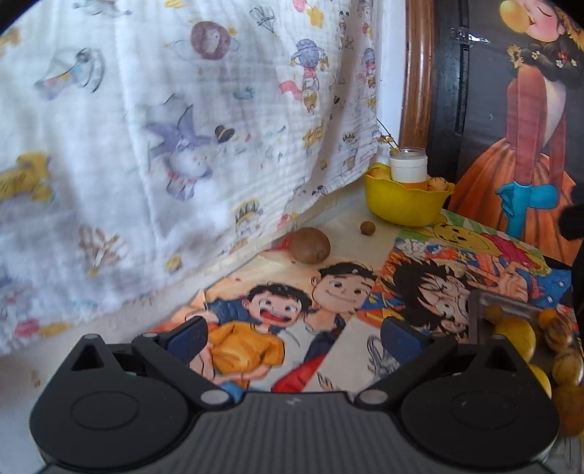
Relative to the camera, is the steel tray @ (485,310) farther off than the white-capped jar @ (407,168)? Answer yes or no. No.
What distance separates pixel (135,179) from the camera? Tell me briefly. It's 147 mm away.
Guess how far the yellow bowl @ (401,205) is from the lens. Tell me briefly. 498 mm from the camera.
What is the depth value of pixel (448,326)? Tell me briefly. Pixel (448,326) sits about 290 mm away.
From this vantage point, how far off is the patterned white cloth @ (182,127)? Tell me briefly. Roughly 159 mm.
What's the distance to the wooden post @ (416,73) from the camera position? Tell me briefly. It's roughly 522 mm from the lens.
